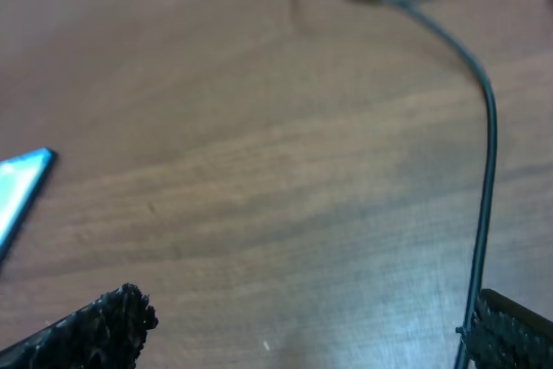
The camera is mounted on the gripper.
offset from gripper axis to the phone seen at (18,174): Left 29 cm / down 5 cm.
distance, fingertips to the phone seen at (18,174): 36 cm.
